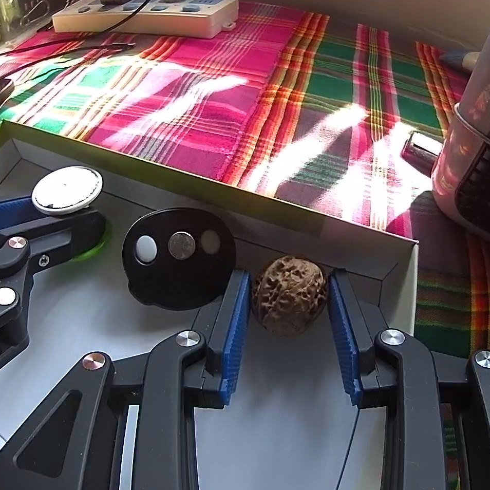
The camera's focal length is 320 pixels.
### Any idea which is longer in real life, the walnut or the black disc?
the black disc

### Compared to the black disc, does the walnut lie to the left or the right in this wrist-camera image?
right

